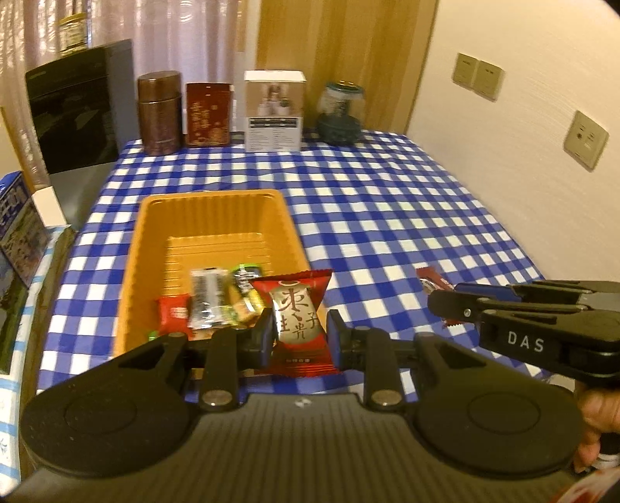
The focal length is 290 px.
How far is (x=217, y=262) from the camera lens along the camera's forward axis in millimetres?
405

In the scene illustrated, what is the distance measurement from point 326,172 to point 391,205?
6.51 inches

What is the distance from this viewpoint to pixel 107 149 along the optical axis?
718 millimetres

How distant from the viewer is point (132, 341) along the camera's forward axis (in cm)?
24.1

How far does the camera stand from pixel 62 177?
0.709 metres

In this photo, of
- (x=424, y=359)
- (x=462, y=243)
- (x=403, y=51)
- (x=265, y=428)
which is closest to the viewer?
(x=265, y=428)

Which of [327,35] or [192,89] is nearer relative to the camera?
[192,89]

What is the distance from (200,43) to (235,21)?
210 mm

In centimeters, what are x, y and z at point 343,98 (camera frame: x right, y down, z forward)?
(10.2, -36.3, 64.5)

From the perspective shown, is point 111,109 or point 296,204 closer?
point 296,204

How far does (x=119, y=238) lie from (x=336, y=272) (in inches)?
13.90

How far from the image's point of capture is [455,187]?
26.04 inches

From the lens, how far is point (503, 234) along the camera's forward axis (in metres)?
0.541

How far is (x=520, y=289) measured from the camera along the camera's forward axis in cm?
16.1

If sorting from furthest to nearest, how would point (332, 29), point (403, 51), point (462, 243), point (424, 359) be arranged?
1. point (403, 51)
2. point (332, 29)
3. point (462, 243)
4. point (424, 359)

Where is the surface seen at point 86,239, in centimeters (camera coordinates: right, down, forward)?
(-36.5, -1.0, 39.1)

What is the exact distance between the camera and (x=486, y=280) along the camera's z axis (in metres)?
0.434

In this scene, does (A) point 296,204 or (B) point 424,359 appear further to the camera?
(A) point 296,204

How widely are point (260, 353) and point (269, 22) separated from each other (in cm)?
75.1

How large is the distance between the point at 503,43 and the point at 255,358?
0.783m

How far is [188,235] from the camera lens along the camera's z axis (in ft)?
1.414

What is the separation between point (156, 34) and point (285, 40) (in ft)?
3.280

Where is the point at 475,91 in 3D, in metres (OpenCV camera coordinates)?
(0.441, -0.391, 0.563)
